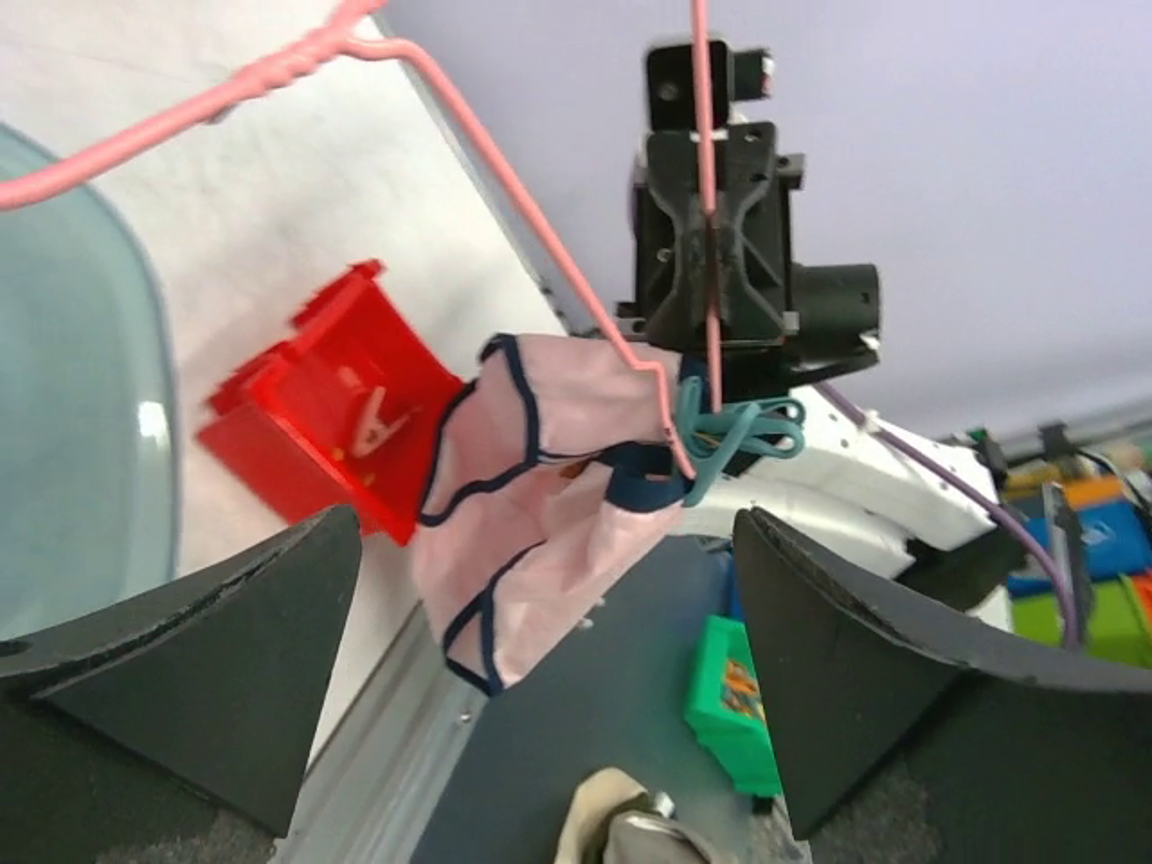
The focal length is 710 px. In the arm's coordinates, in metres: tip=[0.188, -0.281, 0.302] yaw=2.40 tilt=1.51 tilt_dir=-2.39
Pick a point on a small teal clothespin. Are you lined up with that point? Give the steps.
Small teal clothespin: at (713, 440)
Spot straight below the gripper: (13, 700)
Offset right in the picture: about 0.132 m
Offset up in the picture: about 0.100 m
Picture right, in the arm's axes = (cos(yaw), sin(yaw)) = (cos(2.40), sin(2.40)) = (-0.737, 0.675)
Picture up, in the arm's axes = (-sin(yaw), cos(yaw)) = (-0.675, -0.737)
Move = offset right * picture right + offset up * picture up = 0.132 * (-0.737, 0.675) + 0.100 * (-0.675, -0.737) = (-0.165, 0.015) m
New position = tip + move = (0.188, -0.281) + (-0.165, 0.015) = (0.023, -0.266) m
Distance to move = sqrt((-0.165)^2 + 0.015^2) = 0.166 m
Lined up (within 0.02 m)? 0.166 >= 0.02, so no
